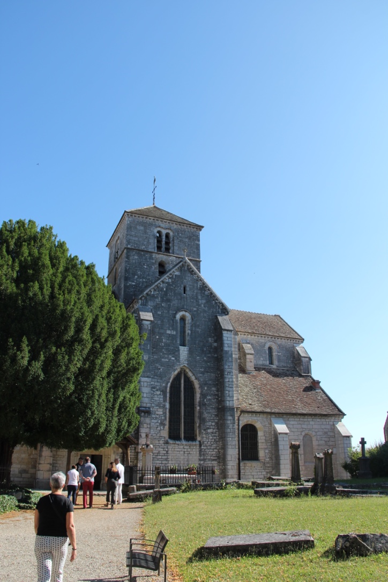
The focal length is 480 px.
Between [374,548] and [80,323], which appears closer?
[374,548]

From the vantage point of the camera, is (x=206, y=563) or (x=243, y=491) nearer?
(x=206, y=563)

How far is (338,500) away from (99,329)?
1147 centimetres

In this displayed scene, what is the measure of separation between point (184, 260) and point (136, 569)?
23.0 meters

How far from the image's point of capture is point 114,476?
1814cm

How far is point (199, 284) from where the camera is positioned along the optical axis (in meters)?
30.3

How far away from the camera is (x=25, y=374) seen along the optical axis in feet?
56.1

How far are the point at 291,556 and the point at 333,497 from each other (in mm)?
8980

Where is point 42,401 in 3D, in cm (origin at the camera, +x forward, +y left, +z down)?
(1759, 561, 408)

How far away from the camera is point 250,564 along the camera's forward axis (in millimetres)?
7590

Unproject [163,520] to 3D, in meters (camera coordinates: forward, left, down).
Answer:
(12.88, 0.83, 6.22)

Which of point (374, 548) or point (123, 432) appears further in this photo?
point (123, 432)

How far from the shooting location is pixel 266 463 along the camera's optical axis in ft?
94.9

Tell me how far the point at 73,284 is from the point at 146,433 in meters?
9.46

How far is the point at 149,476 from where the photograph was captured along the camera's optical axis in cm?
2395

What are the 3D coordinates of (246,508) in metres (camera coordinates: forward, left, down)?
(14.01, -1.56, 6.42)

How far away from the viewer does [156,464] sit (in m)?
25.1

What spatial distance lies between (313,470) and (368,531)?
22930 mm

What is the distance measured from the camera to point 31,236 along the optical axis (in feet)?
67.8

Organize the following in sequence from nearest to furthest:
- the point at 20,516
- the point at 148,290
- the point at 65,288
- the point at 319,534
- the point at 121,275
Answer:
the point at 319,534 < the point at 20,516 < the point at 65,288 < the point at 148,290 < the point at 121,275

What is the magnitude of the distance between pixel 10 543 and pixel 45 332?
925 cm

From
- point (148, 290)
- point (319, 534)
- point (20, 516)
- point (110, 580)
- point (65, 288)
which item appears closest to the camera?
point (110, 580)

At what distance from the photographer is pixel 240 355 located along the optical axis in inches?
1411
